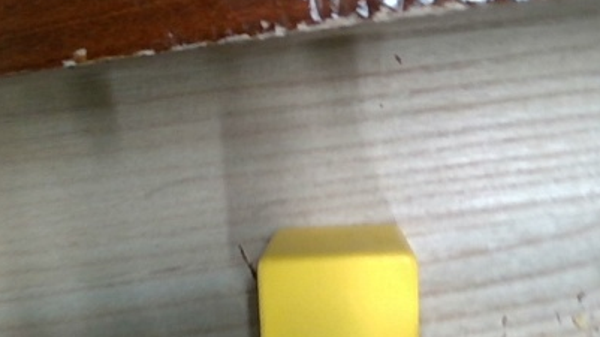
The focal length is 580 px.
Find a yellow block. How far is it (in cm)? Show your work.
Pixel: (338, 289)
Opposite edges: (261, 321), (418, 314)
Span in pixels = √((418 - 261)² + (321 - 314)²) = 157 px
Physical span ≈ 4.8 cm
Distance from the camera = focal length × physical span / span in pixels = 580 × 4.8 / 157 = 17.7 cm
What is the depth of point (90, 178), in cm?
21.9
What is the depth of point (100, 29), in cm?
13.2
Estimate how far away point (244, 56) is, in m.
0.217
